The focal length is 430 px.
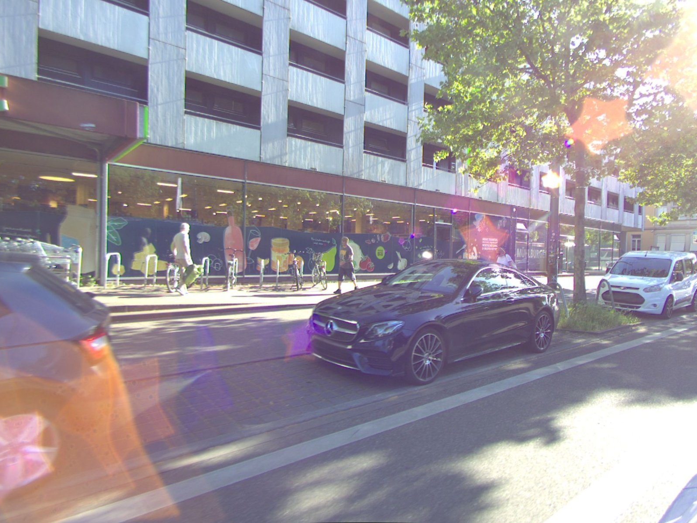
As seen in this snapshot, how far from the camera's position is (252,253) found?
563 inches

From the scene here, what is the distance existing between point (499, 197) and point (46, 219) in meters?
23.2

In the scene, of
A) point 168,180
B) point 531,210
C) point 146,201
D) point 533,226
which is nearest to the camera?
point 168,180

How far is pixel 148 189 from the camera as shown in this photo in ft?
56.5

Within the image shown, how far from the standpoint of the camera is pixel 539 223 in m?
27.1

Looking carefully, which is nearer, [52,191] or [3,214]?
[3,214]

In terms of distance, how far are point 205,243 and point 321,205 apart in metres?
8.65

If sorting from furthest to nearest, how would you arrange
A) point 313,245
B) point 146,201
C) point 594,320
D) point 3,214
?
point 146,201 → point 313,245 → point 3,214 → point 594,320

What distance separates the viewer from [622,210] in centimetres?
3882

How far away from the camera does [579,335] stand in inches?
323

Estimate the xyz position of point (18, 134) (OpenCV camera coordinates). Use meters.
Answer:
(-7.84, -2.90, 10.54)

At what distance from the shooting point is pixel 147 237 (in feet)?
40.5

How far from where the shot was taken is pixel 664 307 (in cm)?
1116

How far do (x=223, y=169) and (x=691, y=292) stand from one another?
14.5 meters

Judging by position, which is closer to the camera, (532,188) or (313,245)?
(313,245)

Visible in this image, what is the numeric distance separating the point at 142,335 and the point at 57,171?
9.08 meters

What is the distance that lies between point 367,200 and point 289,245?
5021mm

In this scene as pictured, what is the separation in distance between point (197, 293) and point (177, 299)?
3.72 feet

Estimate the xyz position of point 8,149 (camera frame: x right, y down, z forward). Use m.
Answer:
(-7.95, -2.53, 10.41)

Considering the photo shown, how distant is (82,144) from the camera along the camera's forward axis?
9.81 metres

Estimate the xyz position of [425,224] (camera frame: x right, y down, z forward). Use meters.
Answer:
(4.97, -2.31, 27.55)

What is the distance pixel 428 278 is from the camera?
7.54 m

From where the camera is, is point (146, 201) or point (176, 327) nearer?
point (176, 327)
